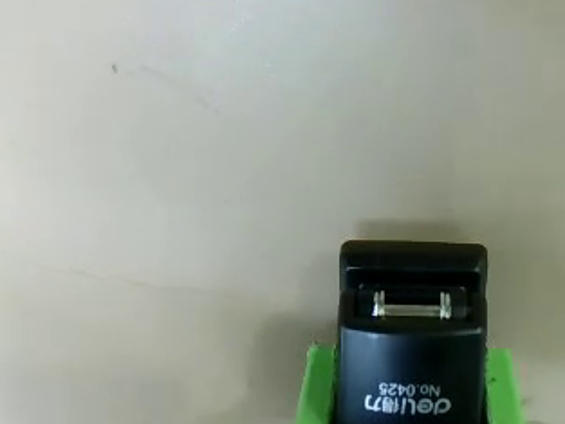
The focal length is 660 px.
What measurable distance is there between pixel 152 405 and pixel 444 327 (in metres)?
0.112

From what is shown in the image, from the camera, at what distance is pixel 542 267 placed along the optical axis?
0.155m

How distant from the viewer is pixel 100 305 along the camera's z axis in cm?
18.2

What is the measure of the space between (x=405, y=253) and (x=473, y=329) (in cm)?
2.0

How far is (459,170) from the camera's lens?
149 mm

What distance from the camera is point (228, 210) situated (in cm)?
16.5

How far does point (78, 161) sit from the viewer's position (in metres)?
0.166

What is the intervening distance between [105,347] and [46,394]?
0.110 feet

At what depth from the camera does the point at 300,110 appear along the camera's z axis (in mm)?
151

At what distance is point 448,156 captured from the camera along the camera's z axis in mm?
148

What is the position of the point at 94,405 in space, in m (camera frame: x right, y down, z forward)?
(-0.060, 0.061, 0.197)

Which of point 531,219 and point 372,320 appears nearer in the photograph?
point 372,320

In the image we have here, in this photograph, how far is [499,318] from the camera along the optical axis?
0.161 meters

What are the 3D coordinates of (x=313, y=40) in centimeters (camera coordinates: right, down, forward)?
(0.6, -3.8, 14.4)

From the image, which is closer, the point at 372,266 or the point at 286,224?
the point at 372,266

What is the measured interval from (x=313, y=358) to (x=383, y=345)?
2.8 cm

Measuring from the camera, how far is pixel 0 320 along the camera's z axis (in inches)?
7.51

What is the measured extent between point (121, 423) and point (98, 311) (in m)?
0.041

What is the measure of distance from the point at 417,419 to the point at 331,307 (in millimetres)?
58

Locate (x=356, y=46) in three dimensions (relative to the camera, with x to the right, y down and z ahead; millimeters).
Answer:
(16, -37, 142)

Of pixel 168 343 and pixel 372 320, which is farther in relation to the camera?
pixel 168 343
